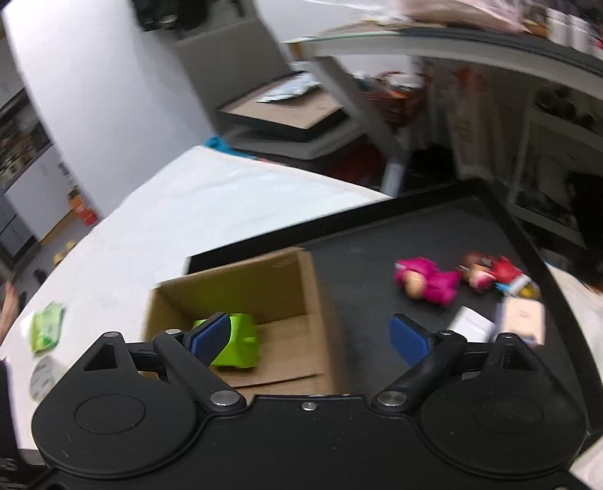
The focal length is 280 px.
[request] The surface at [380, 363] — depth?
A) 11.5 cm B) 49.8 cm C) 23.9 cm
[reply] C
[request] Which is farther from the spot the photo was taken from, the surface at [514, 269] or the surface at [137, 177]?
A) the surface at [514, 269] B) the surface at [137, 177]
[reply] B
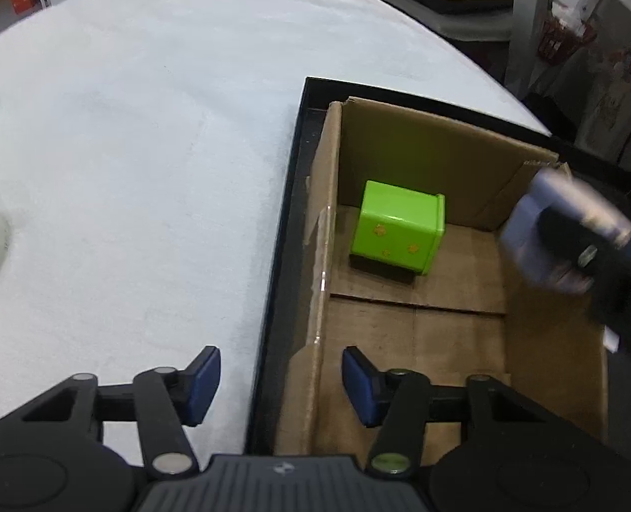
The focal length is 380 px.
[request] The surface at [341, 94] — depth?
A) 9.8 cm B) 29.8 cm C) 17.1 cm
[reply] B
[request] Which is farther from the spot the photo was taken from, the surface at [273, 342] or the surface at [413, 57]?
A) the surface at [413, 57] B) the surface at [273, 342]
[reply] A
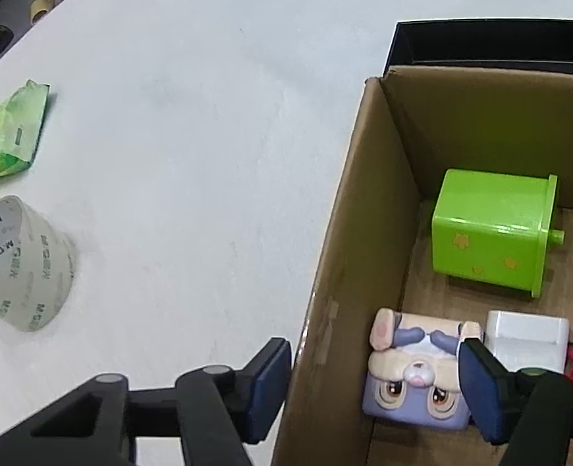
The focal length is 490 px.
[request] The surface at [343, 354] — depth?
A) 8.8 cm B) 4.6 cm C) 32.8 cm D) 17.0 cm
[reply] D
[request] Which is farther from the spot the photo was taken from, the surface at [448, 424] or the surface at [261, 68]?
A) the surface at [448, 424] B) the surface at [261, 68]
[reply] B
